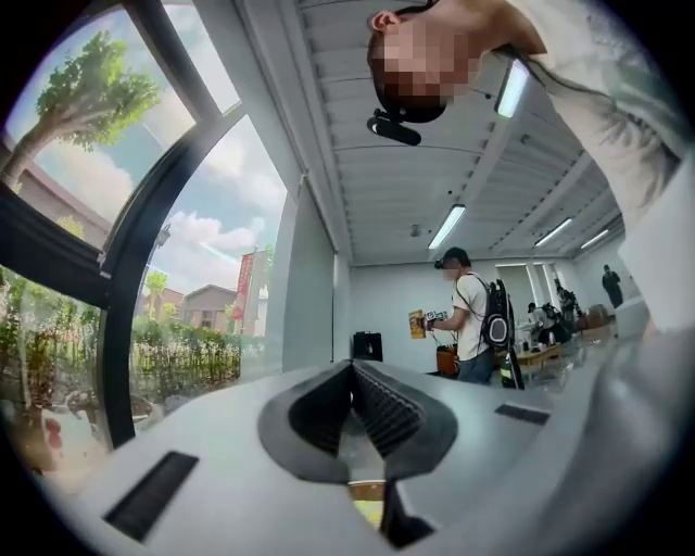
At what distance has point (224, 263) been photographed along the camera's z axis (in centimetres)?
61.2

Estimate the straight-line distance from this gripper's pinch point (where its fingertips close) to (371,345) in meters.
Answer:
3.253

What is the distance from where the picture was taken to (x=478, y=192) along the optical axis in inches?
68.27

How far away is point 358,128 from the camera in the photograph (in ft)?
4.285

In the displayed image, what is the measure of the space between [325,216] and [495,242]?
4.165 meters

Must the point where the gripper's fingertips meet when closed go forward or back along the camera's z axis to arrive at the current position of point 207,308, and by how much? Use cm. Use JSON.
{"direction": "forward", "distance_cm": 41.1}

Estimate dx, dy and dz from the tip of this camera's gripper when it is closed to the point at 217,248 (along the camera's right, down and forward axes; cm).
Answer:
(-55.3, -18.9, 46.3)

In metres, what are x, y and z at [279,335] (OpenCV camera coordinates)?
(-0.447, 0.360, 1.001)

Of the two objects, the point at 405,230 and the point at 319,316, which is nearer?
the point at 319,316

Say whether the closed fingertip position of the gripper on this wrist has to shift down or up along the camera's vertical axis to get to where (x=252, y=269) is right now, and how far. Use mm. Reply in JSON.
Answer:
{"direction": "up", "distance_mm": 110}

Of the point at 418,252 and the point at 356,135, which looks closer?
the point at 356,135

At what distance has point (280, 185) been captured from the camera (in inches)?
41.97

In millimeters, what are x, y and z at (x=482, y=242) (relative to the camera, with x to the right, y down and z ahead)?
(3291, -922, 3267)

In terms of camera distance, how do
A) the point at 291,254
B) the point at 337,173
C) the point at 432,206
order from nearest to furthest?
the point at 291,254 < the point at 337,173 < the point at 432,206

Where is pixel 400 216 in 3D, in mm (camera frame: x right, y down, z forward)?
(899, -1095, 2620)

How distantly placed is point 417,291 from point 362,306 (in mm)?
1371

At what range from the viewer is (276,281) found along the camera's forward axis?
40.57 inches

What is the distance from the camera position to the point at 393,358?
129.09 inches

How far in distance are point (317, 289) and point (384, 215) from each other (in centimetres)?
171.4

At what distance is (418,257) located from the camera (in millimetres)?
3808

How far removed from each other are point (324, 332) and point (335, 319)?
2.122 ft

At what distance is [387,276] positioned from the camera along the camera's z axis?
12.884ft

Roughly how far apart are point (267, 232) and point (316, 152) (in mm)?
1072

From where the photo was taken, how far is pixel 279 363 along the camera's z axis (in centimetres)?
96.0

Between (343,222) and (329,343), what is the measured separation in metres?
1.889

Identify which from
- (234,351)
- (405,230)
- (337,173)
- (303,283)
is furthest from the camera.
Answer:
(405,230)

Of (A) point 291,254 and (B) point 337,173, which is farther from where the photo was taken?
(B) point 337,173
